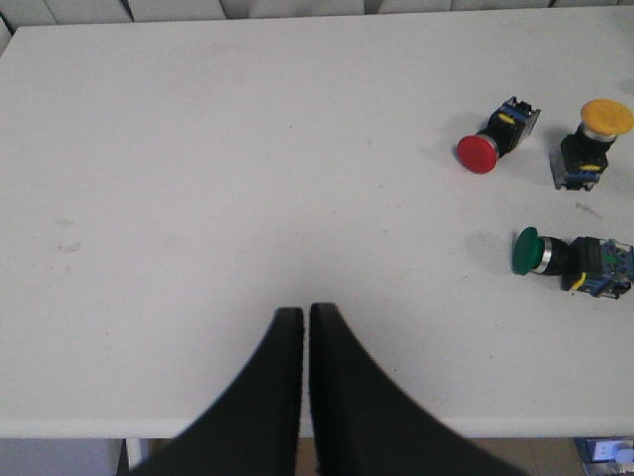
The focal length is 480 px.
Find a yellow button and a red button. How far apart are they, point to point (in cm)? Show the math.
Yellow button: at (604, 116), depth ≈ 37.5 cm
Red button: at (476, 153), depth ≈ 43.0 cm
Difference in the image plane ≈ 8.2 cm
Depth difference = 43.0 - 37.5 = 5.5 cm
Distance = √(difference in the image plane² + depth difference²) = √(8.2² + 5.5²) = 9.9 cm
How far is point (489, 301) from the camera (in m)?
0.379
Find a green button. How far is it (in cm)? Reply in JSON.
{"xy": [529, 245], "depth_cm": 35.7}
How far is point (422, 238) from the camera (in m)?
0.417
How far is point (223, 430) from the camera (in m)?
0.068
